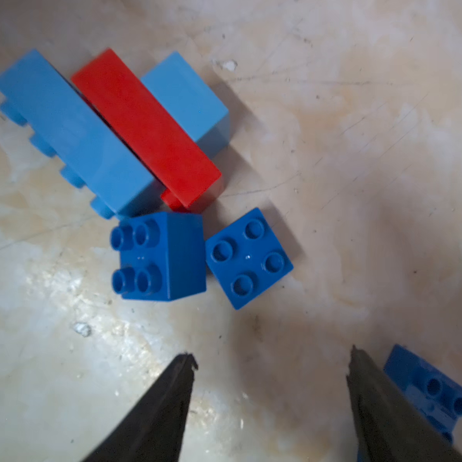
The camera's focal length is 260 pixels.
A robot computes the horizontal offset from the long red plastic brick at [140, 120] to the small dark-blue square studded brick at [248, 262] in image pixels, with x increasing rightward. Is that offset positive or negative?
positive
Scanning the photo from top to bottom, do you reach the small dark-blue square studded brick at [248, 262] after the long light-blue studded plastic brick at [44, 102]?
yes
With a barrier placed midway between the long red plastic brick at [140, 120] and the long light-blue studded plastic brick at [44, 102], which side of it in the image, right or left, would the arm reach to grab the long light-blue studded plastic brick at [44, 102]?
left
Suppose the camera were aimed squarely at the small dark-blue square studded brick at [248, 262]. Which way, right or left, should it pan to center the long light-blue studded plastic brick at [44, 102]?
left
